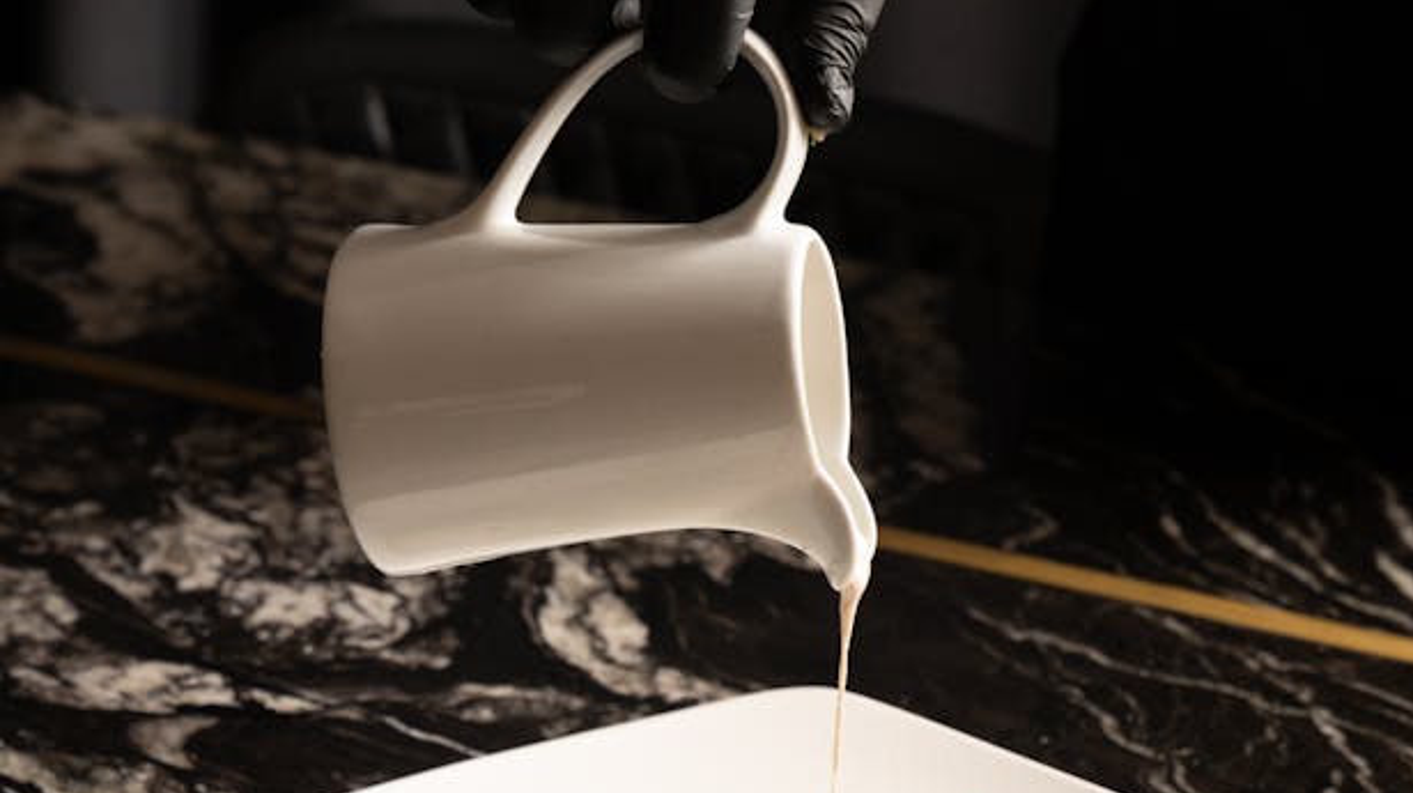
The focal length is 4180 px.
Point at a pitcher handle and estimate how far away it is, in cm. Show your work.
Location: (589, 77)
Edge pixels: (506, 155), (805, 129)
Apparent size = sqrt((805 - 506)**2 + (155 - 129)**2) = 300 px
Physical size ~ 6.6 cm
Distance from the camera = focal length * physical size / apparent size = 4180 * 6.6 / 300 = 92.0 cm
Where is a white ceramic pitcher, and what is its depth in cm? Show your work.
Location: (591, 368)
Edge pixels: (322, 382), (846, 359)
Apparent size = sqrt((846 - 322)**2 + (382 - 359)**2) = 525 px
Physical size ~ 11.6 cm
Distance from the camera = focal length * physical size / apparent size = 4180 * 11.6 / 525 = 92.4 cm
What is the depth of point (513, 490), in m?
0.93
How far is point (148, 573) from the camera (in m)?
1.21
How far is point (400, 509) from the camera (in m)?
0.94
